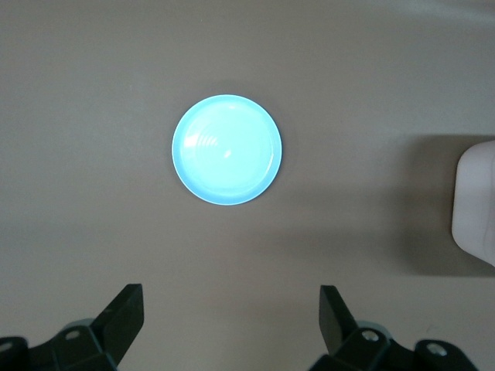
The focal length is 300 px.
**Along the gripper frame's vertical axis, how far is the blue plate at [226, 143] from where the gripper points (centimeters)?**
up: 10.9 centimeters

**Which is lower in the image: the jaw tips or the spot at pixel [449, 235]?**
the jaw tips

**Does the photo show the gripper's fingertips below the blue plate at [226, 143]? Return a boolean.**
true

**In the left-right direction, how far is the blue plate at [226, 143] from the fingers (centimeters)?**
left: 3.1 centimeters

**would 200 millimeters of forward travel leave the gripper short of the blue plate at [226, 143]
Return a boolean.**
true

